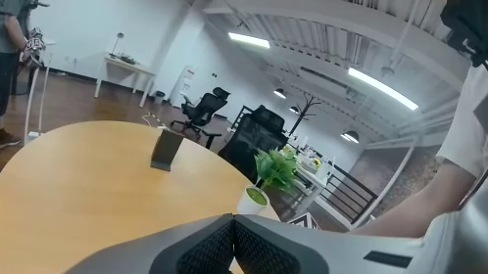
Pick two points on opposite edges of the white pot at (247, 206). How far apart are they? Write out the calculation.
Real size ≈ 9.5 cm
Edge pixels: (241, 196), (264, 208)
Apparent size = √((264 − 241)² + (208 − 196)²) = 26 px
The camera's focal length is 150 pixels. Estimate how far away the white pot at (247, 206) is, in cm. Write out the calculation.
Depth = focal length × real size ÷ apparent size = 150 × 9.5 ÷ 26 = 54.8 cm
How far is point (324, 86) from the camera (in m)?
3.910
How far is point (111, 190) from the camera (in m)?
0.339
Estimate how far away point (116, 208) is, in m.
0.304
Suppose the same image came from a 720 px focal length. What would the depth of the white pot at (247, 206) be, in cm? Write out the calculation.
Depth = focal length × real size ÷ apparent size = 720 × 9.5 ÷ 26 = 263.1 cm
